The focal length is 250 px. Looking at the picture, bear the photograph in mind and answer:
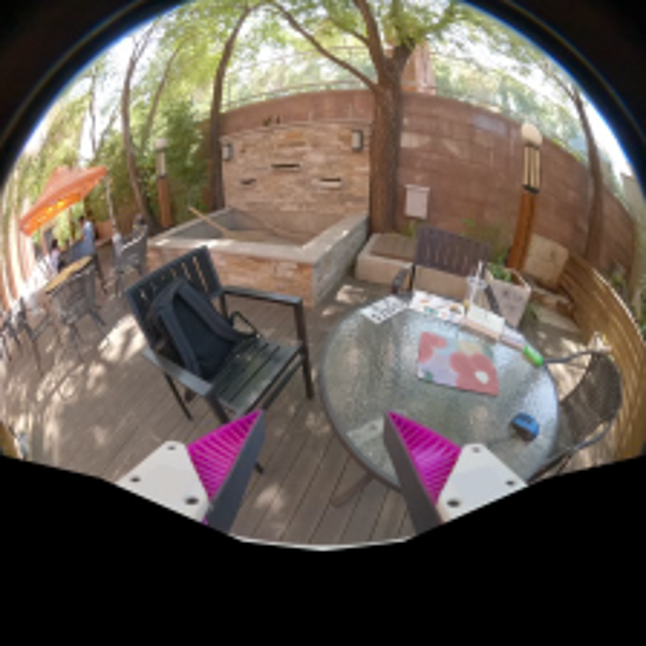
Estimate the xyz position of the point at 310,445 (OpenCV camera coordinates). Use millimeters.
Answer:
(-68, 634, 1190)

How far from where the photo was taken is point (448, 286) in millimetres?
2366

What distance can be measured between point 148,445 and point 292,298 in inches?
48.59

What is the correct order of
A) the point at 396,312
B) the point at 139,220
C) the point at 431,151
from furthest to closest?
1. the point at 139,220
2. the point at 431,151
3. the point at 396,312

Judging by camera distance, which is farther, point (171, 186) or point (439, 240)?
point (171, 186)

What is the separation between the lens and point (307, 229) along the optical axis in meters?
3.657

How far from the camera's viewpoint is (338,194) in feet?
10.541

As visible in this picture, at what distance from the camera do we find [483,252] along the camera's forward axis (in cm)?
127.5

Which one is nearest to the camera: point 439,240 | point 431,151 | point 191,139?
point 439,240

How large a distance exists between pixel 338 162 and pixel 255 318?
244.5 cm

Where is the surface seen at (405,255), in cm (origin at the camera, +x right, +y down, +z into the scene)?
(86.6, -70.9, 251.5)

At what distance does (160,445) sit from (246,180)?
12.623 feet

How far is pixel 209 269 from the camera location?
3.639 feet

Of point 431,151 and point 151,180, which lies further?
point 151,180

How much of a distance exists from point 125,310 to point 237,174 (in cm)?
274.1

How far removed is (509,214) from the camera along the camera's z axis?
2.588 meters

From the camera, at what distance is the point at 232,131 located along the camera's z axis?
3142mm

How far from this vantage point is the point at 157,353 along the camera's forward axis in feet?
2.840

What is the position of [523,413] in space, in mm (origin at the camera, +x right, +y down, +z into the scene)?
(510, 234, 451)

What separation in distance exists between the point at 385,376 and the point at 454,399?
0.628ft

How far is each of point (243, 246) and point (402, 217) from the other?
2260 millimetres

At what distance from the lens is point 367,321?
0.802 metres
